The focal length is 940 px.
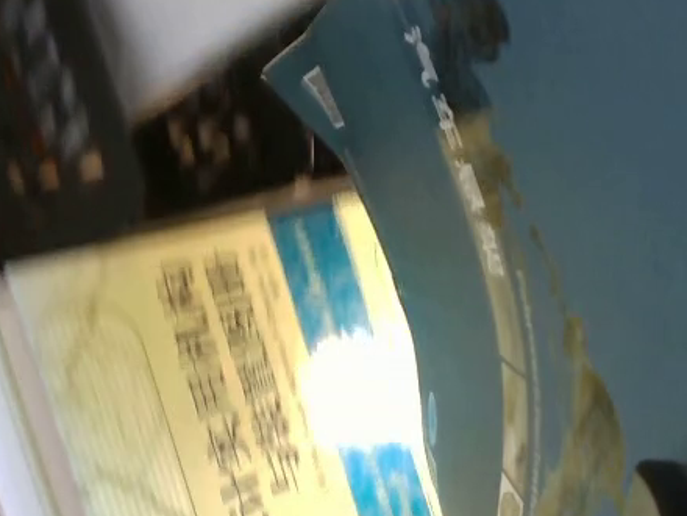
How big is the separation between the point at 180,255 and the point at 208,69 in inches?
4.06

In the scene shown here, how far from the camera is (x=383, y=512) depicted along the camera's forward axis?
0.426 m

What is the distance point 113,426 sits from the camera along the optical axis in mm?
357

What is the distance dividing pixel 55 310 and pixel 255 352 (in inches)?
3.61

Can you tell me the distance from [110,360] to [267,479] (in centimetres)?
8.3

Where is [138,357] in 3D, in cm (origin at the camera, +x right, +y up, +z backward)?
(-8.1, -3.9, -37.3)

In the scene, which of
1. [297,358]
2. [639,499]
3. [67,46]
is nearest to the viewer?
[639,499]

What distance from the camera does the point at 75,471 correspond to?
0.342m

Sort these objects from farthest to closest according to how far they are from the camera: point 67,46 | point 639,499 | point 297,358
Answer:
1. point 297,358
2. point 67,46
3. point 639,499

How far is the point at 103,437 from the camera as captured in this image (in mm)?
354

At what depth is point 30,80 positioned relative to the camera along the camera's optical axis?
1.146 ft

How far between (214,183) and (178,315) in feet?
0.225

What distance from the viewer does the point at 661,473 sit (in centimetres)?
10.3

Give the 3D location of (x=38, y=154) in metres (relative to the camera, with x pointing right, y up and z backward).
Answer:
(-0.112, 0.038, -0.355)

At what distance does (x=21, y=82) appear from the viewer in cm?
35.3

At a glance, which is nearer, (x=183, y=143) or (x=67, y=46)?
(x=67, y=46)

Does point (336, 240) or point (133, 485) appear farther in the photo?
point (336, 240)

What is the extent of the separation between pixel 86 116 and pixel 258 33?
7.6cm

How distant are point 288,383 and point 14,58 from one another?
0.171 meters

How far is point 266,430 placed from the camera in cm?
40.1

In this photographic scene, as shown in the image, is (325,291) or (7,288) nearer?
(7,288)

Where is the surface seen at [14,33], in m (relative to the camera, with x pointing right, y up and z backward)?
(-0.118, 0.080, -0.350)

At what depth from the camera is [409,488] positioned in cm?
44.1
